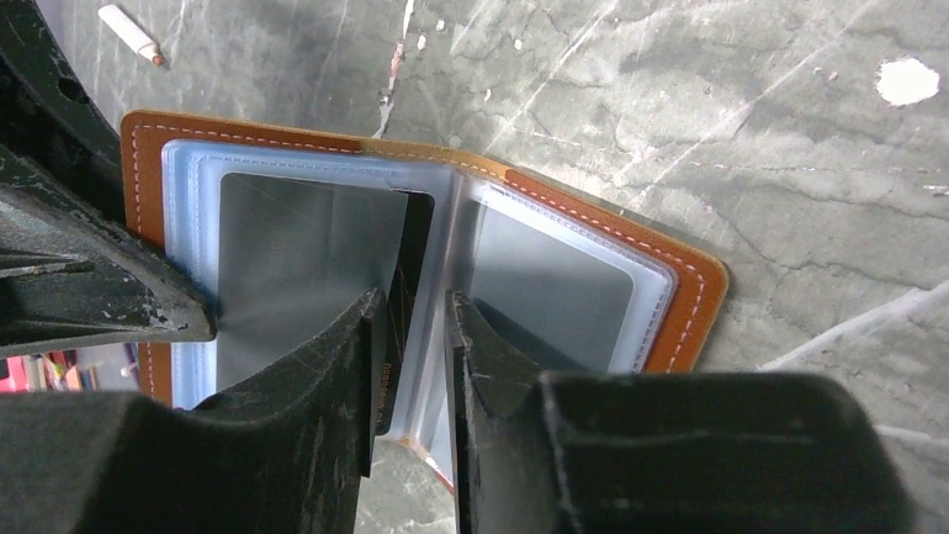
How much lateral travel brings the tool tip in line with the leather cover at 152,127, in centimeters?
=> 6 cm to the left
